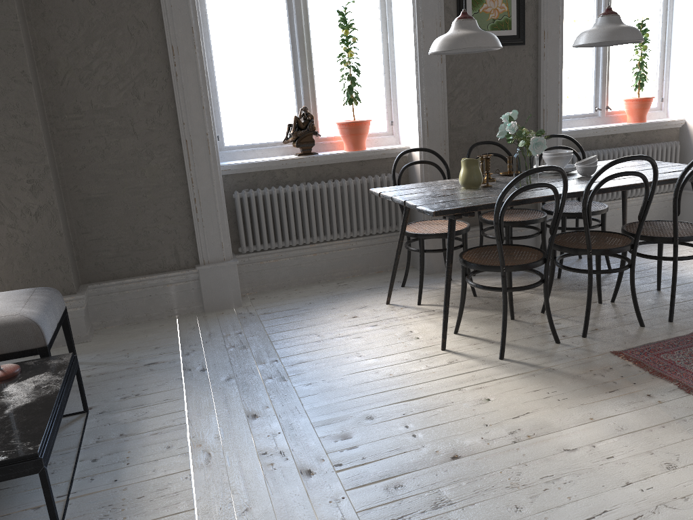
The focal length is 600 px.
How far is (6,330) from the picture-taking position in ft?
8.32

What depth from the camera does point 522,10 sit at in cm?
414

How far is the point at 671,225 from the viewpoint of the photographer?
3.41 meters

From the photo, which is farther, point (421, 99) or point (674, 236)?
point (421, 99)

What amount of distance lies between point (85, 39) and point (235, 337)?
1857 mm

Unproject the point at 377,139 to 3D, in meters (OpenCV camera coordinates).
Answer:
(0.04, -0.88, 4.41)

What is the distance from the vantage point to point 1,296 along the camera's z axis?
2830mm

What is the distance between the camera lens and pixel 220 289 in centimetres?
385

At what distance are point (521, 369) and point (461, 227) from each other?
1.20m

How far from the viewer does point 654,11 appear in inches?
360

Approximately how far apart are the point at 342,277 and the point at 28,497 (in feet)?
8.47

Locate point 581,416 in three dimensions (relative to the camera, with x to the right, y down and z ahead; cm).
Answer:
(82, 61, 234)

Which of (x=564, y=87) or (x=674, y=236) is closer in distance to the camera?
(x=674, y=236)

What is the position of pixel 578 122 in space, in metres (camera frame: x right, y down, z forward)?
(1.70, -1.14, 4.94)

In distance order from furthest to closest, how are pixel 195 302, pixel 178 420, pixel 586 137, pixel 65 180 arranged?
pixel 586 137
pixel 195 302
pixel 65 180
pixel 178 420

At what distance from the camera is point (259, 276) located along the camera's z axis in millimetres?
4175

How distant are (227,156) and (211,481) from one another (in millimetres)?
2512

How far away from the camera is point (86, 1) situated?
3.30 meters

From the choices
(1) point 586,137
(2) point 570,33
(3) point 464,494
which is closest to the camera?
(3) point 464,494

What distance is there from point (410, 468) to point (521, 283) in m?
2.15

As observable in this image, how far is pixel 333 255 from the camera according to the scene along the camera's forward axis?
4311 millimetres

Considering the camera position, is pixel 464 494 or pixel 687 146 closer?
pixel 464 494

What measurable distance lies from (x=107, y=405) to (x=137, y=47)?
6.60ft
